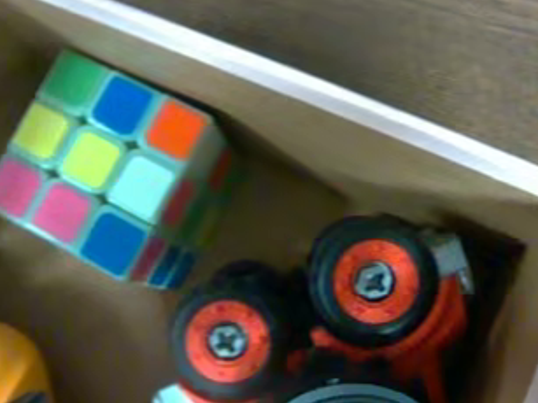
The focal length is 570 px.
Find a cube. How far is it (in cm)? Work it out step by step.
Location: (118, 172)
Endpoints: (76, 255), (160, 91)
Apparent size = sqrt((160 - 76)^2 + (255 - 91)^2) = 184 px
Physical size: about 5.6 cm
Depth = focal length * physical size / apparent size = 570 * 5.6 / 184 = 17.3 cm
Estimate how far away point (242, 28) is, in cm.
24.1
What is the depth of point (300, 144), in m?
0.174
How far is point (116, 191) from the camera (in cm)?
17.2
